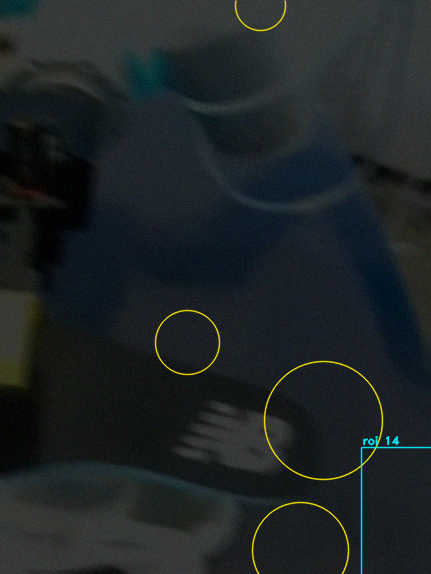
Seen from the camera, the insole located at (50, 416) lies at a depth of 174mm.
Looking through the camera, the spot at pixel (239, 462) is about 197mm away.
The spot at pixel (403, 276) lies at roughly 1876mm from the camera.
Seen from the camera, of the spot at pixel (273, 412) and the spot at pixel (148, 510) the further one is the spot at pixel (148, 510).
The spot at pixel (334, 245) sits 666mm from the camera.
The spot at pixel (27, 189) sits 211mm from the camera.
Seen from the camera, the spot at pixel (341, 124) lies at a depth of 2181mm.
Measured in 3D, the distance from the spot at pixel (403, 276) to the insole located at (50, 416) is 1920mm.
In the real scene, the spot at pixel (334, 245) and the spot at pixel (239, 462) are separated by 518mm, point to point.
